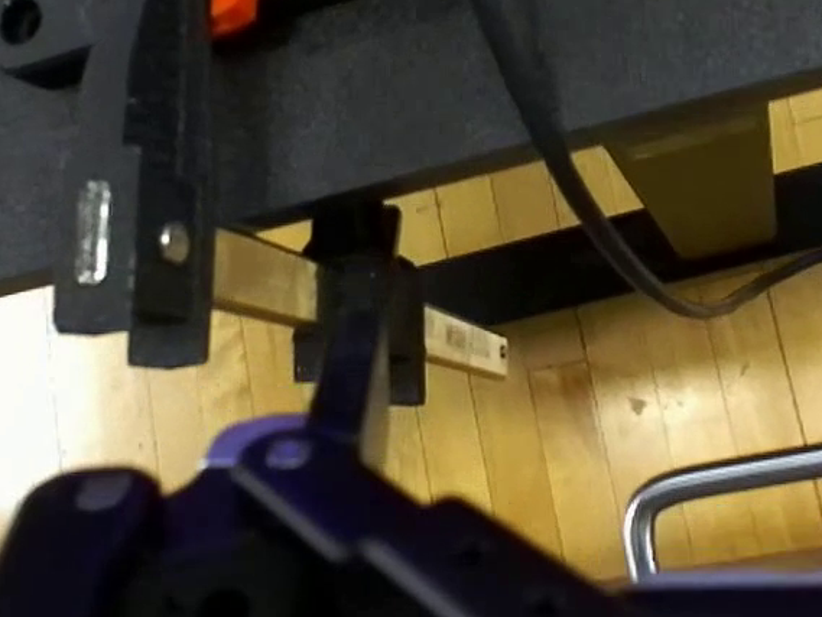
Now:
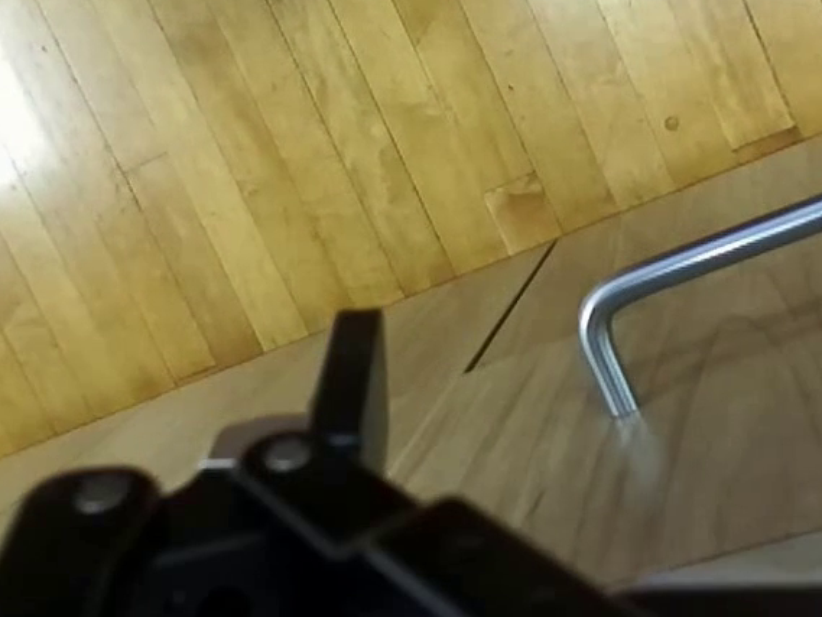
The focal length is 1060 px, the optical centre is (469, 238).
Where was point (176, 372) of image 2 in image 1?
out of view
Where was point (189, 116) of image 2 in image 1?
hidden
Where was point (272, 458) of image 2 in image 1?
on the gripper
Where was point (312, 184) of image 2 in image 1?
out of view
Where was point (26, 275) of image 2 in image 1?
out of view
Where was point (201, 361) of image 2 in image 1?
out of view
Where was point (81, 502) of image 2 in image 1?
on the gripper
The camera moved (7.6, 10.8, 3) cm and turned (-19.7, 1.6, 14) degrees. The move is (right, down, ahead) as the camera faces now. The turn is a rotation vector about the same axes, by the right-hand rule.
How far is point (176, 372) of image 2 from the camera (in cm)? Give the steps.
Match in image 1: out of view, so can't triangulate
Depth by eye: about 109.7 cm
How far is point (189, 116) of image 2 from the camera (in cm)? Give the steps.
Match in image 1: hidden, so can't triangulate
Depth by eye: about 103.2 cm
